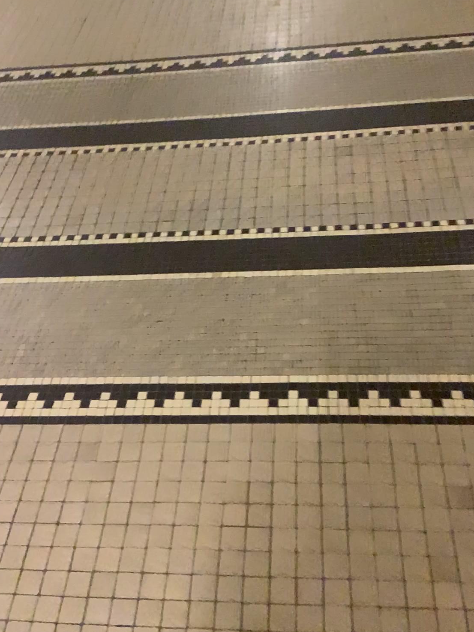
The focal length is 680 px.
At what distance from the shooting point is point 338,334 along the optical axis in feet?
4.93

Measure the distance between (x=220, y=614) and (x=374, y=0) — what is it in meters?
2.37

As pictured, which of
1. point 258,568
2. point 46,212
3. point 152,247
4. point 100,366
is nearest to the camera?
point 258,568

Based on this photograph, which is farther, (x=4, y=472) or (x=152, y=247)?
(x=152, y=247)

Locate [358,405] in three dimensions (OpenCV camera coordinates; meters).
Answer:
(0.24, 0.18, 1.37)

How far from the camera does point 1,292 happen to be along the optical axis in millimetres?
1718

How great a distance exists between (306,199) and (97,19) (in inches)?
61.3

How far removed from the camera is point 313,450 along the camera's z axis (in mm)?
1318

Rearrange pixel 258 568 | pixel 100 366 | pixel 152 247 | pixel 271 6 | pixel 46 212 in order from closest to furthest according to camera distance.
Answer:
pixel 258 568 < pixel 100 366 < pixel 152 247 < pixel 46 212 < pixel 271 6

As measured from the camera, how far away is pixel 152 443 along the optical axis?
1369 mm

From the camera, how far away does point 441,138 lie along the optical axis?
1956 millimetres

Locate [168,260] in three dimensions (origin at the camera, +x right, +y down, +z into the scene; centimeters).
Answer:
(-18, -14, 174)

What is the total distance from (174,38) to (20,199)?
1038 millimetres

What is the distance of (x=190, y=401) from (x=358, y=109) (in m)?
1.18

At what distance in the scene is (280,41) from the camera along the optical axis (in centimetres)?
250

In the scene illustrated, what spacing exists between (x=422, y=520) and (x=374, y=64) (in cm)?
165

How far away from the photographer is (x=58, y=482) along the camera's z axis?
1.33 meters

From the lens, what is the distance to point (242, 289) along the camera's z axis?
164 centimetres

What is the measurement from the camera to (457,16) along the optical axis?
8.14 feet

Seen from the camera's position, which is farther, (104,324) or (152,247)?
(152,247)

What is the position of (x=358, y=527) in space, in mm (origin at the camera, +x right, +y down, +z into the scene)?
(211, 368, 1206)

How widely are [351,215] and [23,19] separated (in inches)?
76.4
